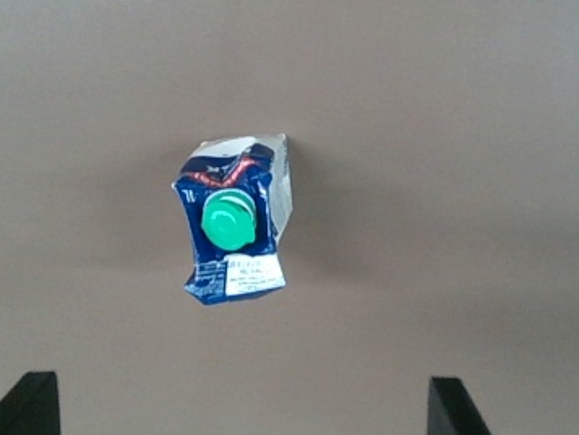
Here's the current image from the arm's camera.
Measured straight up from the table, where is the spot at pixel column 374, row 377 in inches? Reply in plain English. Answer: Relative to the table, the height of the spot at pixel column 374, row 377 is 0.0in.
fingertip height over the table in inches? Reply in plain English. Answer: The tool tip's height over the table is 15.5in.
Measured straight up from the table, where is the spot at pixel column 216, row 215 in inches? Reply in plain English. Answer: Relative to the table, the height of the spot at pixel column 216, row 215 is 8.1in.
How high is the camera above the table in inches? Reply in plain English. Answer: The lens's height over the table is 21.4in.
